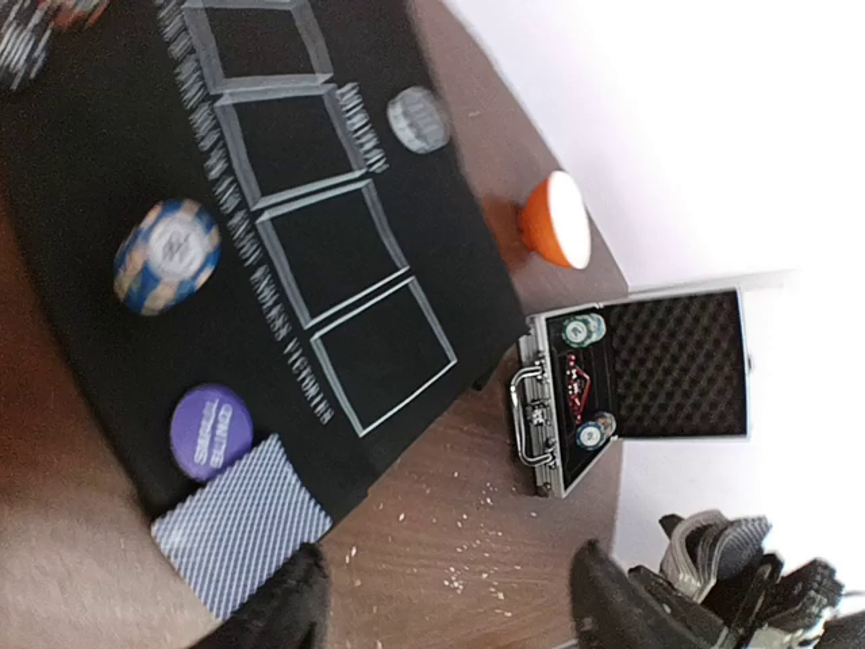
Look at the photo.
[request] How far do I need to slide sideways to line up with the purple round disc near (211, 422)?
Options: 0.117 m to the left | 0.117 m to the right
[reply] 0.117 m to the left
[request] Is the purple round disc near (211, 422) still farther away than 0.21 m along the line the tool tip is pointing?
Options: Yes | No
[reply] No
